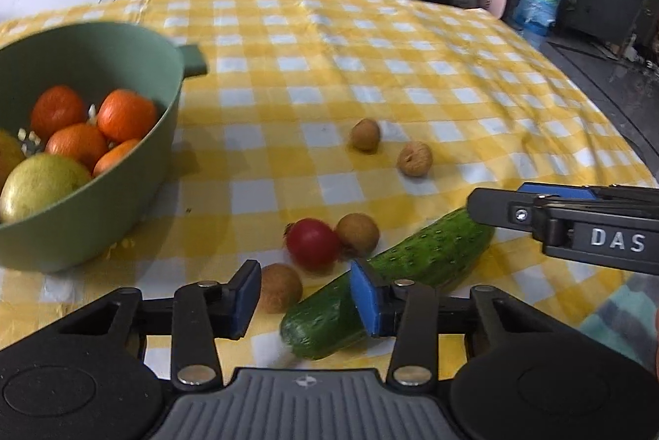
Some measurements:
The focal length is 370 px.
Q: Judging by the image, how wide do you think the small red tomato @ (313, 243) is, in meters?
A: 0.029 meters
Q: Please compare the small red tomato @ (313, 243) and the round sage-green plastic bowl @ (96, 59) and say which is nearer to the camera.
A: The small red tomato
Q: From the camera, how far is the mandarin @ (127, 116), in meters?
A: 0.220 meters
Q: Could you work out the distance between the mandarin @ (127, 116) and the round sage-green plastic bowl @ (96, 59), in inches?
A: 3.1 inches
